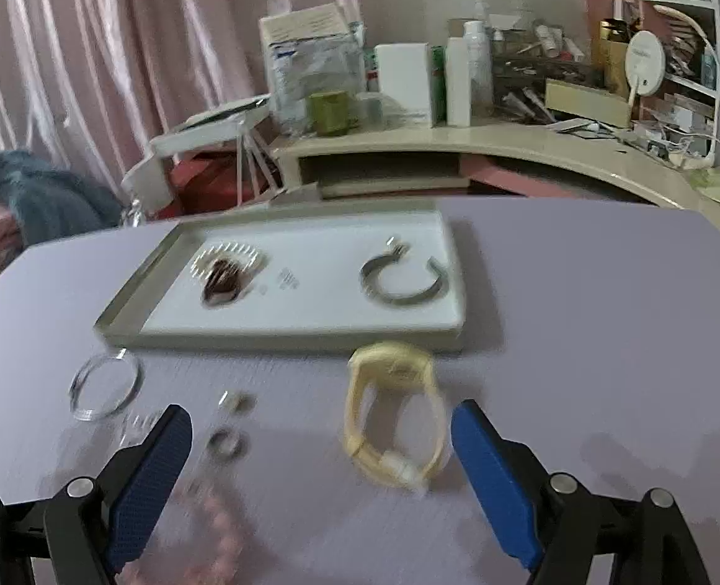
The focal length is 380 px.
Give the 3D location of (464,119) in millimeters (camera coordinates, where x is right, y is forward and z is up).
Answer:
(234, 752, 374)

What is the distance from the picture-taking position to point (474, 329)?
0.877ft

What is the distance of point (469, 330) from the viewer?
0.874 feet

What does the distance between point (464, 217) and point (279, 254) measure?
200 mm

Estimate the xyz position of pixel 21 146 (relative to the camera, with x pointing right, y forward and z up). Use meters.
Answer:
(-1.264, 0.946, 0.582)

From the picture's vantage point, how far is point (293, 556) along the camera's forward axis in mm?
153

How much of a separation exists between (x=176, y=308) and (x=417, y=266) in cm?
22.2

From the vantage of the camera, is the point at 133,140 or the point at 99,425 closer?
the point at 99,425

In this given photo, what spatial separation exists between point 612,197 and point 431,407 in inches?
23.30

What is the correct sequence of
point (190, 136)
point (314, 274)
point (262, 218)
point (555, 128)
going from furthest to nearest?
point (555, 128) > point (190, 136) > point (262, 218) > point (314, 274)

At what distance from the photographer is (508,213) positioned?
1.305 ft

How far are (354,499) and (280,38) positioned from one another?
2.972ft

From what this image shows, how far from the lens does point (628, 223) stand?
36.7 centimetres

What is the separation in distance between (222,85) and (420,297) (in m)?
0.966

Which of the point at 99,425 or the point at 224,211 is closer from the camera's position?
the point at 99,425

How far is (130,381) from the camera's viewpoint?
0.255 meters

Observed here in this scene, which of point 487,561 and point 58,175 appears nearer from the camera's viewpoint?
point 487,561

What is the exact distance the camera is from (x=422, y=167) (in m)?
0.788

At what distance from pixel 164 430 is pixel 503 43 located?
3.461 ft

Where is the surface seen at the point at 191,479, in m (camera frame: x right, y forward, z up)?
(-0.096, 0.189, -0.110)

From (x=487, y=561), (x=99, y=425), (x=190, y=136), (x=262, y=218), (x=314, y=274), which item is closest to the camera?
(x=487, y=561)

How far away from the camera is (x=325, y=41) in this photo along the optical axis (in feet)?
2.289

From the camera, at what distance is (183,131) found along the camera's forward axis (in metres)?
0.664
